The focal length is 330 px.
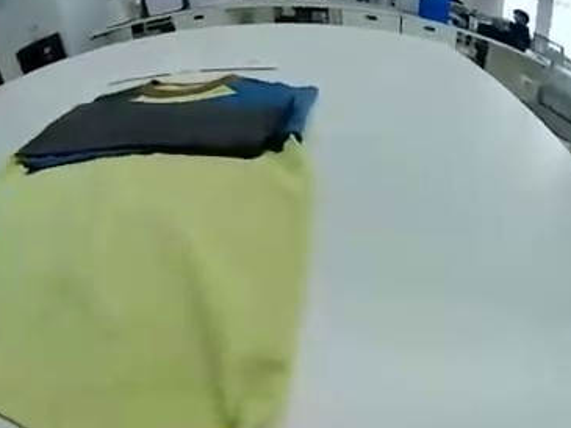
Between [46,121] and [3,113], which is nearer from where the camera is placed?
[46,121]

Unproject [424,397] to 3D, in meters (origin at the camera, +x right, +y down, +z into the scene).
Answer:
(0.064, 0.075, 0.118)

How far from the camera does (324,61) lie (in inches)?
19.50

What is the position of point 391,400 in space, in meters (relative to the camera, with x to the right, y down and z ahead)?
(0.048, 0.076, 0.118)

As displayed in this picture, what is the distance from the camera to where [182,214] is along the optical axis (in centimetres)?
19.7

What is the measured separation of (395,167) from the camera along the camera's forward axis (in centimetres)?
24.8

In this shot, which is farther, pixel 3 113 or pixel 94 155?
pixel 3 113

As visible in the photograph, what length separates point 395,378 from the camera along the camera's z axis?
126 mm

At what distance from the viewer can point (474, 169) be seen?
0.25 metres

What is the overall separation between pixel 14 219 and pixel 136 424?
0.21m

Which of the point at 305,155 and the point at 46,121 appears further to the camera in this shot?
the point at 46,121

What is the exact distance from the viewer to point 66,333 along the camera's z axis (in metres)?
0.13

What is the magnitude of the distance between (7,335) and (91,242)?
3.15 inches

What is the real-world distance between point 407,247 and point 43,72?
1.21m

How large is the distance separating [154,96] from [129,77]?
0.626 feet

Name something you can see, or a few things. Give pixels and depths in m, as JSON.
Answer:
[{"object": "garment", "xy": [127, 271], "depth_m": 0.164}]

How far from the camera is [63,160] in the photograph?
269 mm

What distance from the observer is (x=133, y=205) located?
0.21 metres
